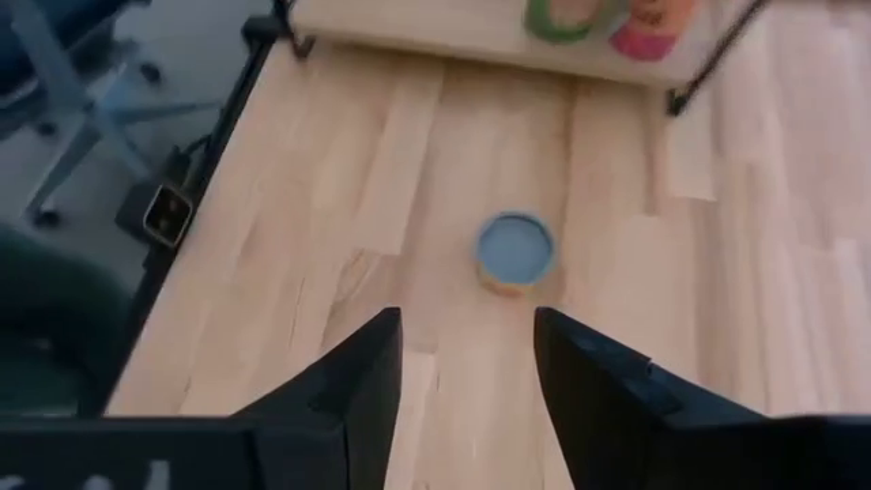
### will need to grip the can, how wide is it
approximately 67 millimeters

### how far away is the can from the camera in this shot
approximately 371 millimeters

